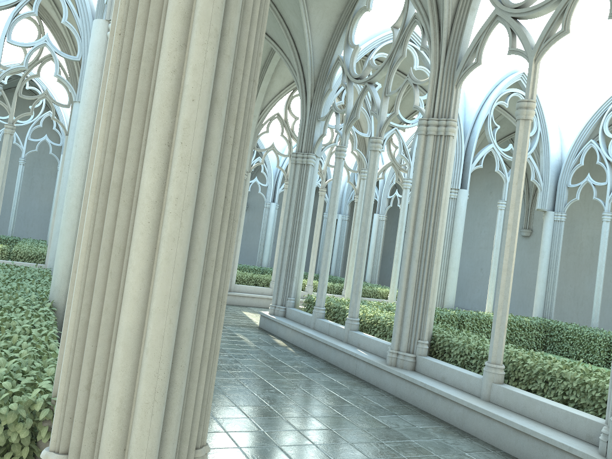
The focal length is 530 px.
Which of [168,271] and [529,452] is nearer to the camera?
[168,271]

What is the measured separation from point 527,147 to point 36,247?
14139 mm

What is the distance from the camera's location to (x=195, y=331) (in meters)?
2.45

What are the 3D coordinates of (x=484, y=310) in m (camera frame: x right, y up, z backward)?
(7.86, -3.57, -23.35)

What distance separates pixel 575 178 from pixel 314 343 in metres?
15.1

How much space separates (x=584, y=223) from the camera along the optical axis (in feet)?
64.4

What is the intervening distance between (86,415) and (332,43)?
10695 millimetres

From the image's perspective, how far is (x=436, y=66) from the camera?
8.04m

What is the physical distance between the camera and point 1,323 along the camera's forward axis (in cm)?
442

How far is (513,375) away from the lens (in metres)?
6.57

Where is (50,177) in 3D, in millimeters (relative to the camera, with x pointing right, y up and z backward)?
(-12254, 2479, -25420)

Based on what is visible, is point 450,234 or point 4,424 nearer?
point 4,424

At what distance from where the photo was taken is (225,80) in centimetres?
242

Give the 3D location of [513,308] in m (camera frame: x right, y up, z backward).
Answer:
(8.60, -3.25, -21.95)

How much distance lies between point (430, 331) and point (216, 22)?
654 cm

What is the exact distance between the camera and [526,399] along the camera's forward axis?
19.3 feet

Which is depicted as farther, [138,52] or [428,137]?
[428,137]

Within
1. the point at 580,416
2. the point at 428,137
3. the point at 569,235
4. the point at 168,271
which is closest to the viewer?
the point at 168,271

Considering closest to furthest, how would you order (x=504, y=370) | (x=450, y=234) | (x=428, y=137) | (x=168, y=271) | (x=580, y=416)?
(x=168, y=271), (x=580, y=416), (x=504, y=370), (x=428, y=137), (x=450, y=234)

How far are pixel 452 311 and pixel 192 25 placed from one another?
12201mm

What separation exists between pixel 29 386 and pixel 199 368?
121cm

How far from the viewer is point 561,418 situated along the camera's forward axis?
18.0 ft

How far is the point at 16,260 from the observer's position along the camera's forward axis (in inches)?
554
